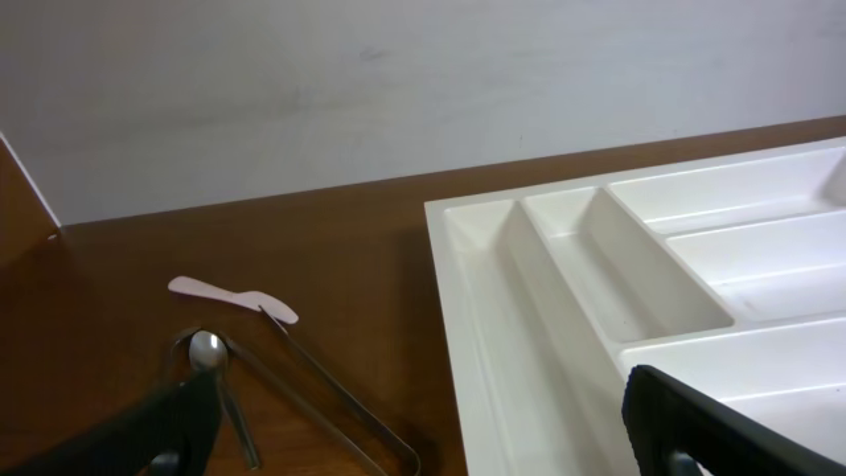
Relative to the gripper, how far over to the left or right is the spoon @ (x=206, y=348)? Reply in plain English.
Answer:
About 0.175 m left.
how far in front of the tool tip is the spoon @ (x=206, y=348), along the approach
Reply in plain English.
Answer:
Looks like 0.198 m.
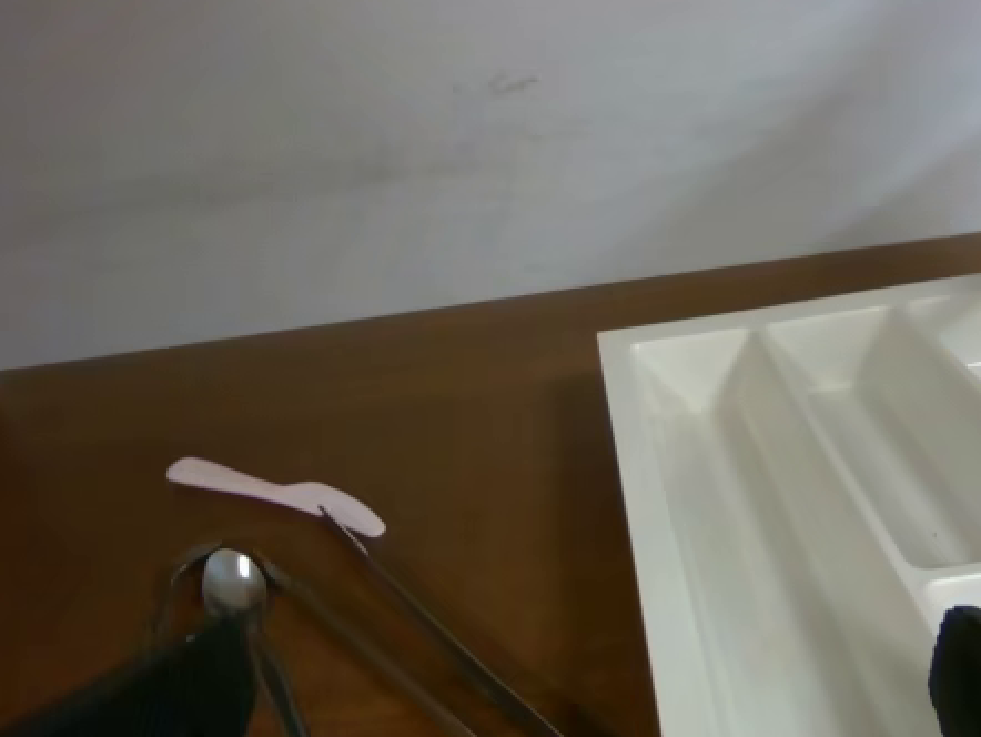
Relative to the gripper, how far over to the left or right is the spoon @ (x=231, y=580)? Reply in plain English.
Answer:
About 0.175 m left.
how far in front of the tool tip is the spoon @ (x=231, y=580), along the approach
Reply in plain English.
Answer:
Looks like 0.197 m.
